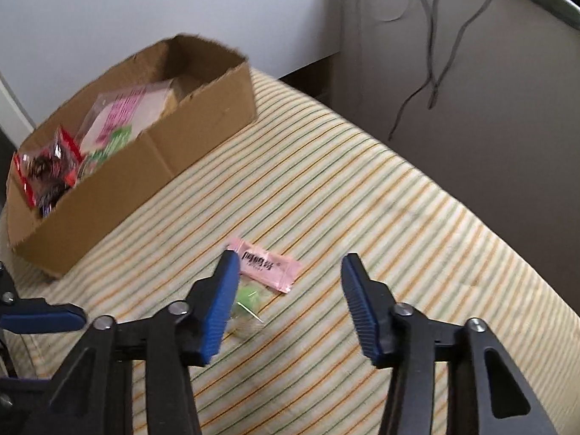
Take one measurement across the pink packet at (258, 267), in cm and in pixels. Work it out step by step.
True size ≈ 2.1 cm
Endpoints: (252, 280), (267, 250)
Apparent size = √((267 - 252)² + (280 - 250)²) = 34 px
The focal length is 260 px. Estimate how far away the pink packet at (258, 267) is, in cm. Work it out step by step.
Distance = focal length × true size / apparent size = 260 × 2.1 / 34 = 16.1 cm
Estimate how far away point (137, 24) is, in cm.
26.1
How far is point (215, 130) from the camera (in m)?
0.21
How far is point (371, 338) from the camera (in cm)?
7.0
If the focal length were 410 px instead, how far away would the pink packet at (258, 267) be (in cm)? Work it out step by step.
Distance = focal length × true size / apparent size = 410 × 2.1 / 34 = 25.3 cm
